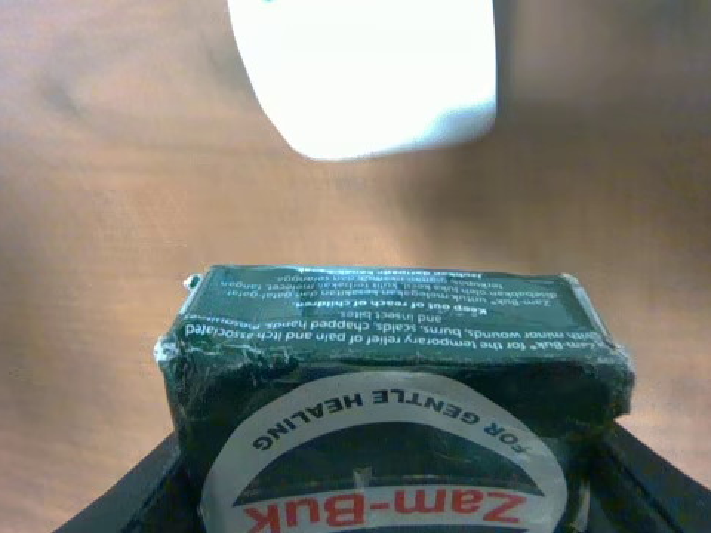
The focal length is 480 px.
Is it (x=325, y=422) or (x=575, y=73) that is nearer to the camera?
(x=325, y=422)

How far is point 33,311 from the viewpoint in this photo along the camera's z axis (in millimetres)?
262

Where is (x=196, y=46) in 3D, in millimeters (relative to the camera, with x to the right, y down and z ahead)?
(-83, -115, 253)

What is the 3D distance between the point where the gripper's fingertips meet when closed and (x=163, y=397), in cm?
17.2

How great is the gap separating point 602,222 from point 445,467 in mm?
159

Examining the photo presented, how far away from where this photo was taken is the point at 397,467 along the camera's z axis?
6.7cm

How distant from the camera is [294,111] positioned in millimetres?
192

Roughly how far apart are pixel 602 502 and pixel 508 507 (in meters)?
0.01

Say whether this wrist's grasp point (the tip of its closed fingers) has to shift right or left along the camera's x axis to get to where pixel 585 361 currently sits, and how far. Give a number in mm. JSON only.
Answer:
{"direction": "right", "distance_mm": 27}

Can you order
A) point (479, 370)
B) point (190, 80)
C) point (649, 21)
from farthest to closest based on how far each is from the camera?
point (190, 80)
point (649, 21)
point (479, 370)

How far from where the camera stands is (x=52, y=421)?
0.25 meters

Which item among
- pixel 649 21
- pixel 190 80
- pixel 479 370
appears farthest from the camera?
pixel 190 80

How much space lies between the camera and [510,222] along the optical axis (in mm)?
201

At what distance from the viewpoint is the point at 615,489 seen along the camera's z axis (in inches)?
2.34

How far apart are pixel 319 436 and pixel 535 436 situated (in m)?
0.03

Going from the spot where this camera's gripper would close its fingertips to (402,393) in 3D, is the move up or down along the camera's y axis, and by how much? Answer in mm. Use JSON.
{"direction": "up", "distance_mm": 18}

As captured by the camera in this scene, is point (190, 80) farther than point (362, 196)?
Yes

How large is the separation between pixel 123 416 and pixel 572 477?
0.23 m

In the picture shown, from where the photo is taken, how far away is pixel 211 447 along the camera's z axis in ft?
0.22

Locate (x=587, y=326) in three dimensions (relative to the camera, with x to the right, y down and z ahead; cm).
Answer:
(3.4, 0.9, 6.8)

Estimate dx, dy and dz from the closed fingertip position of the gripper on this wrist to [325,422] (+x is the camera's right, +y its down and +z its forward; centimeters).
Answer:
(-0.7, -1.4, -3.0)

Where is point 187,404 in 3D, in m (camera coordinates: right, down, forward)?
(-0.022, 0.018, 0.065)

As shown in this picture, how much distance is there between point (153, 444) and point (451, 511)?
203 millimetres

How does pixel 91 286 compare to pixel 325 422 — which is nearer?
pixel 325 422

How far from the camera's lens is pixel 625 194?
19.0 cm

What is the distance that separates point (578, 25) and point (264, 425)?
215 millimetres

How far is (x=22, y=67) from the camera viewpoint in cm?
28.4
